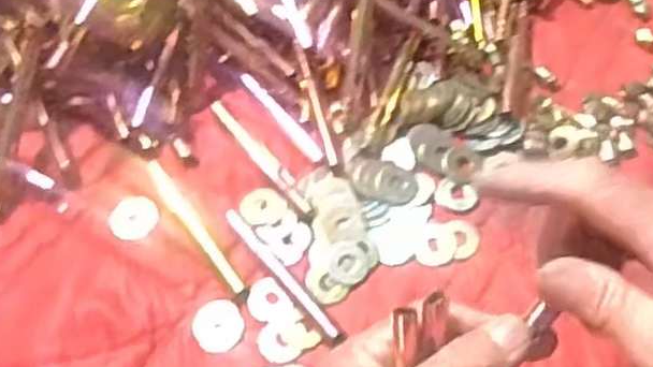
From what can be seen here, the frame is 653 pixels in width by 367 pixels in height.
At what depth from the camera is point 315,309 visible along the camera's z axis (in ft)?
1.344

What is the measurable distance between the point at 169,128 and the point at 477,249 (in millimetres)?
184

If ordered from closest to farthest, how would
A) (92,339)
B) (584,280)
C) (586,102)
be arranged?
1. (584,280)
2. (92,339)
3. (586,102)

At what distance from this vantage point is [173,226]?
44.0 centimetres

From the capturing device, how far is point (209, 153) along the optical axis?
462mm

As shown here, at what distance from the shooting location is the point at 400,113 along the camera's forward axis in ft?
1.480

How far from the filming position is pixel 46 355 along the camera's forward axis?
414 millimetres

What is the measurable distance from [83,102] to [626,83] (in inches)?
12.39

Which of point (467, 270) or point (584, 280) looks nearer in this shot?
point (584, 280)

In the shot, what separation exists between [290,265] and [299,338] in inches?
1.55

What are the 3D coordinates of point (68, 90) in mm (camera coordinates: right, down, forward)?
(-147, -54, 474)

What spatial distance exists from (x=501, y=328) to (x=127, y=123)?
25.1cm

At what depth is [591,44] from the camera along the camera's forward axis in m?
0.484

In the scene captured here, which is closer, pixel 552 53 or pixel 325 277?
pixel 325 277

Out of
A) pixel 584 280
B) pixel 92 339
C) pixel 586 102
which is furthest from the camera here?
pixel 586 102

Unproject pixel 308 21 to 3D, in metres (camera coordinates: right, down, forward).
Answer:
(-0.010, -0.092, 0.461)

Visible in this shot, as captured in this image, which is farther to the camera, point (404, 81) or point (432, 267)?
point (404, 81)

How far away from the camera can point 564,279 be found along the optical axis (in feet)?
0.973

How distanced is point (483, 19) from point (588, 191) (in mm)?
229

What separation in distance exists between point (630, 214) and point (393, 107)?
195 mm

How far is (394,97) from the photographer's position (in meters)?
0.457

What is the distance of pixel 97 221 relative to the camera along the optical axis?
44.9 cm

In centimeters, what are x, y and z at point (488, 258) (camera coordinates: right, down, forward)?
(8.4, 3.8, 41.9)
